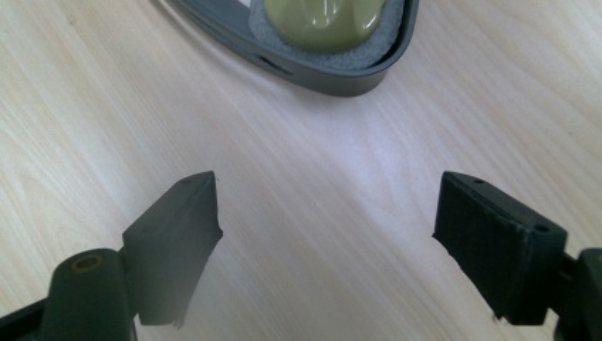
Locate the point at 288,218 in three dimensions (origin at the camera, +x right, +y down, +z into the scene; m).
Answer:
(-0.006, 0.028, 0.183)

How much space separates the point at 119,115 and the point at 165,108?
0.092 feet

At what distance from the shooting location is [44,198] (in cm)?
18.5

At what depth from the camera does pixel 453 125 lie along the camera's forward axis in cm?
18.1

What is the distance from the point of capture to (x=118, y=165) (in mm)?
184

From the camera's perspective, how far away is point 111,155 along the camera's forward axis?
0.184 meters

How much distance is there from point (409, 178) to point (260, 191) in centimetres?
8.8

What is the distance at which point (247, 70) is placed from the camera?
7.19 inches

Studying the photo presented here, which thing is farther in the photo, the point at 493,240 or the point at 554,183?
the point at 554,183

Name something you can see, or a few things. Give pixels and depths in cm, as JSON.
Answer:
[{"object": "soap", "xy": [323, 16], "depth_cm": 14.1}, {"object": "tray", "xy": [284, 63], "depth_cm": 15.5}]

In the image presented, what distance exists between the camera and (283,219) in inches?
7.21

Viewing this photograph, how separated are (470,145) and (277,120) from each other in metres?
0.115

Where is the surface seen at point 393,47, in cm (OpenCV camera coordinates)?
(4.7, -6.1, 15.2)

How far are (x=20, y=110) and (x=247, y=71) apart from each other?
0.463ft

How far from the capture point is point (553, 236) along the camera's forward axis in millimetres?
63

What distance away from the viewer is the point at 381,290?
0.601ft

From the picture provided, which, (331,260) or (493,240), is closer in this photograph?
(493,240)

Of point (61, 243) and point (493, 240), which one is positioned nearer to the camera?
point (493, 240)
